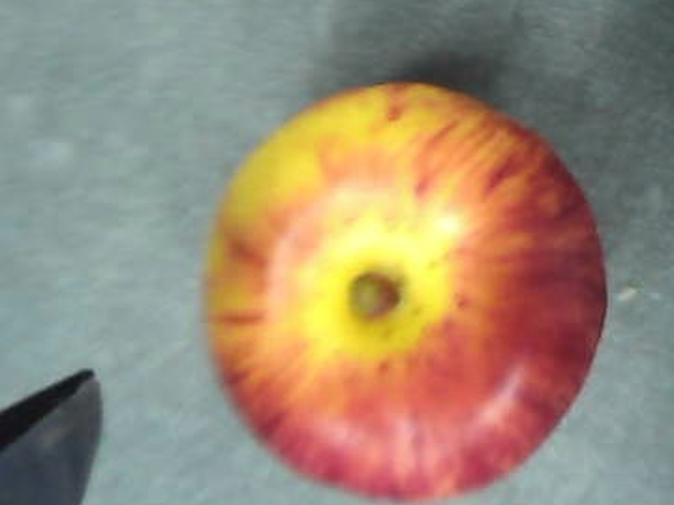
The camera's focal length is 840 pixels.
> The apple at pixel (x=408, y=275) — how wide is it in reality? Measure in centimetres. A rough figure will do. Tell me briefly.
About 7 cm.
> How far off is the apple at pixel (x=408, y=275) from whoever took this picture? Measure in centimetres. A rough figure will do. Tell me briefly.
Somewhere near 13 cm.
